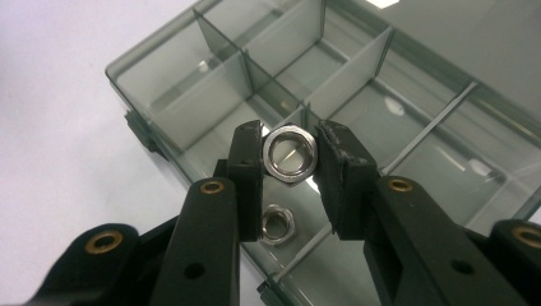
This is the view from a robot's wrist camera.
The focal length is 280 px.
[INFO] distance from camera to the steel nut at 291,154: 163 mm
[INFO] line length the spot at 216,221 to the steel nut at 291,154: 105 mm
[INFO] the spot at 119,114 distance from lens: 197 mm
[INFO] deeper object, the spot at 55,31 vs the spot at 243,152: the spot at 55,31
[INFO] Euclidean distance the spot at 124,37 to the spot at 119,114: 72 mm
